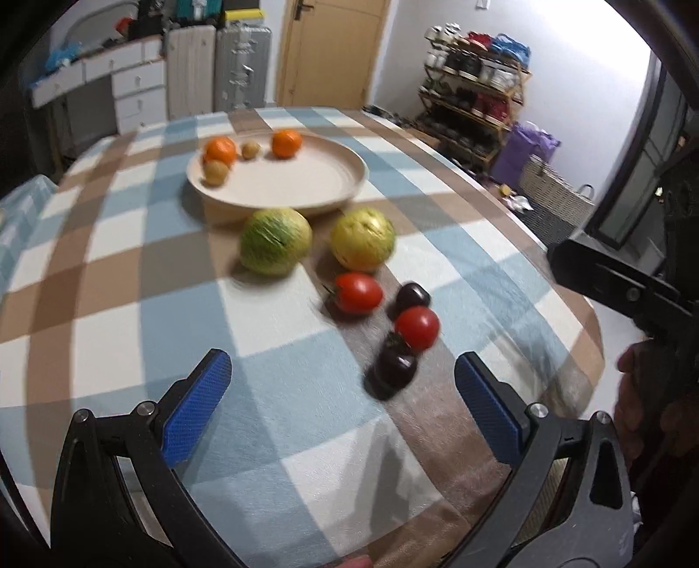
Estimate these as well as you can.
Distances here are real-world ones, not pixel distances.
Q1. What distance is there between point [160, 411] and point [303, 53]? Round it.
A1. ~294 cm

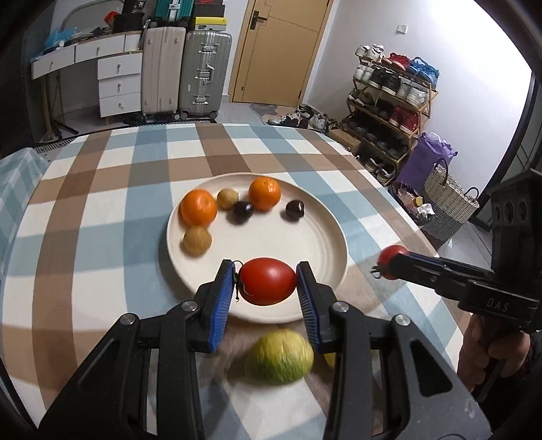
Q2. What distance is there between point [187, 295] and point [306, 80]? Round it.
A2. ~318 cm

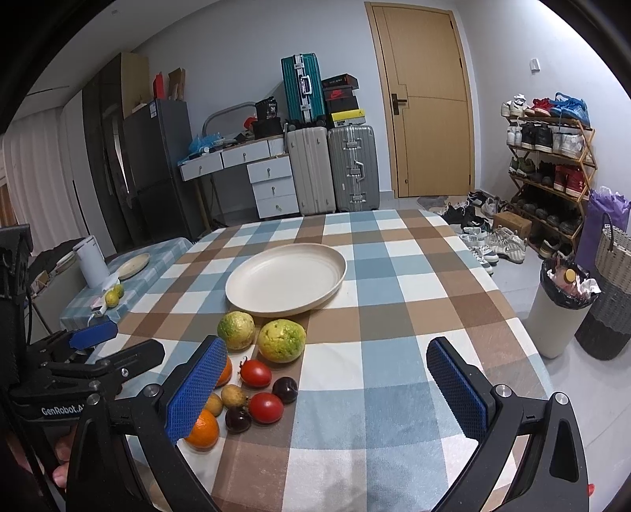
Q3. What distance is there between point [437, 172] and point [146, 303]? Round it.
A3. ~304 cm

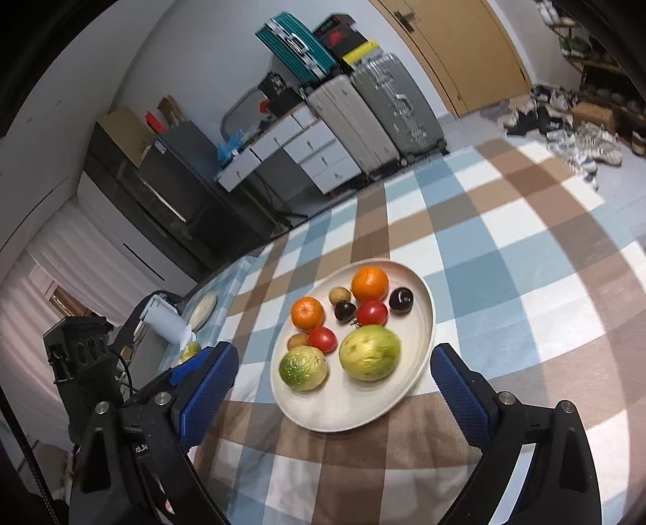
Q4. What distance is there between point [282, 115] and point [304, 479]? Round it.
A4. ~198 cm

